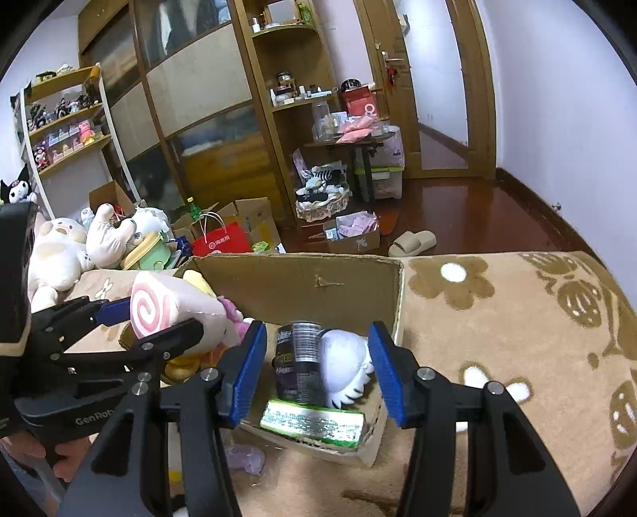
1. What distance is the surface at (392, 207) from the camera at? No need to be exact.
about 139 cm
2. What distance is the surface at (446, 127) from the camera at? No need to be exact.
about 143 cm
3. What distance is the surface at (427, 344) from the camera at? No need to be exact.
about 23 cm
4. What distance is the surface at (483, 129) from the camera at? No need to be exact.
about 132 cm
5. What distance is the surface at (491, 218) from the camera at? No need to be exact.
about 116 cm
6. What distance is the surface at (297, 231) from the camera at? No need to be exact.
about 135 cm
